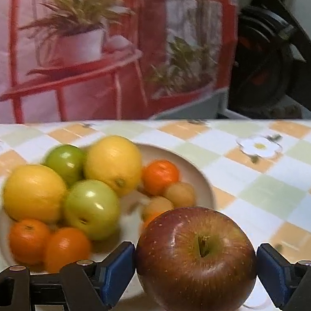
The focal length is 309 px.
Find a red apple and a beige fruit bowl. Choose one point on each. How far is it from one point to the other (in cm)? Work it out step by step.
Red apple: at (197, 264), depth ≈ 13.3 cm
Beige fruit bowl: at (199, 182), depth ≈ 29.0 cm
Gap in the image plane ≈ 3.3 cm
Depth gap = 29.0 - 13.3 = 15.7 cm
Total distance = sqrt(gap in the image plane^2 + depth gap^2) = sqrt(3.3^2 + 15.7^2) = 16.0 cm
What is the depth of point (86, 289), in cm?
8.2
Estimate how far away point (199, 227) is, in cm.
14.7
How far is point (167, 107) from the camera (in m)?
1.121
